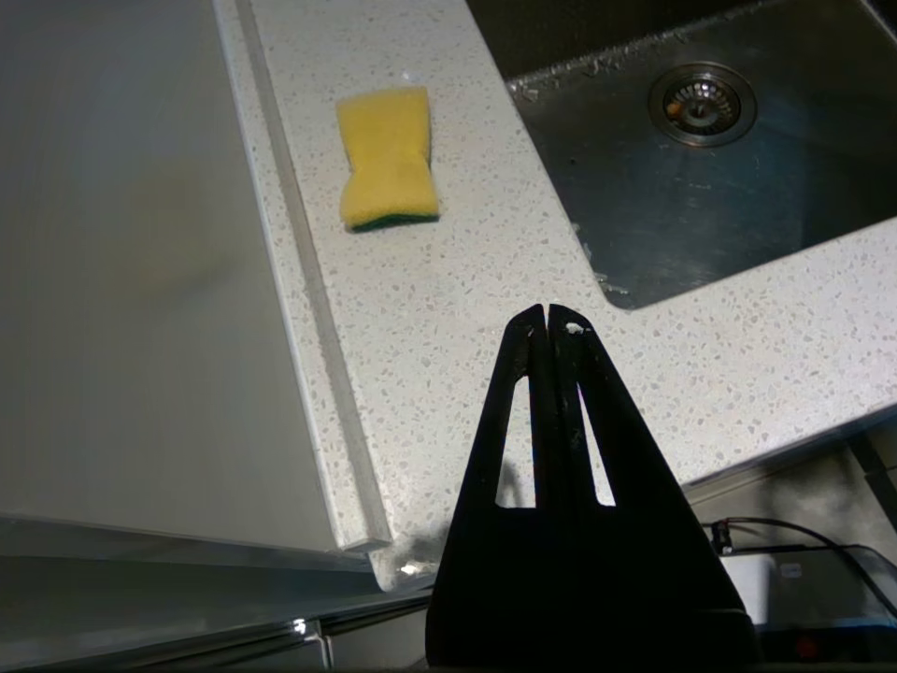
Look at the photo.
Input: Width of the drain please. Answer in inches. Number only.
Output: 4.6
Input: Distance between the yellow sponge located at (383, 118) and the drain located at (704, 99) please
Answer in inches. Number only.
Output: 17.9
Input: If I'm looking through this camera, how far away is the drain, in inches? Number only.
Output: 27.1
